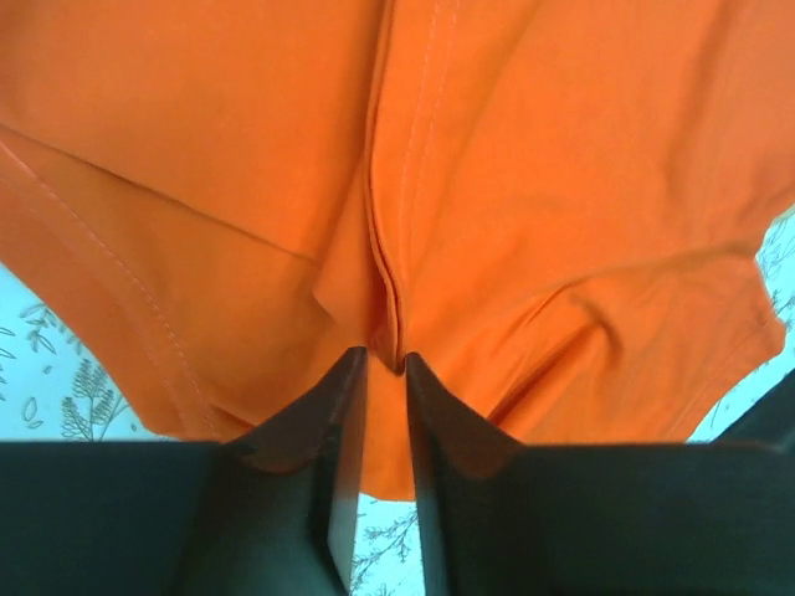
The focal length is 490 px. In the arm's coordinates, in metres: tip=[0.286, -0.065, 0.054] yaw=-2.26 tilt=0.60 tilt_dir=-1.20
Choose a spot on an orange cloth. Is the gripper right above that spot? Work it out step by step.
Orange cloth: at (497, 186)
Going straight down, the gripper lands at: (361, 328)
Gap right in the image ≈ 0.055 m
Gap up in the image ≈ 0.047 m
Image right, in the arm's axes = (cos(yaw), sin(yaw)) = (cos(-2.26), sin(-2.26)) = (-0.636, -0.772)
Image up, in the arm's axes = (-sin(yaw), cos(yaw)) = (0.772, -0.636)
Move = gap right × image right + gap up × image up = 0.055 × (-0.636, -0.772) + 0.047 × (0.772, -0.636) = (0.001, -0.072) m
New position = tip + move = (0.286, -0.065) + (0.001, -0.072) = (0.287, -0.137) m
Length of the move = √(0.001² + (-0.072)²) = 0.072 m
Lined up (within 0.02 m)? 0.072 ≥ 0.02, so no
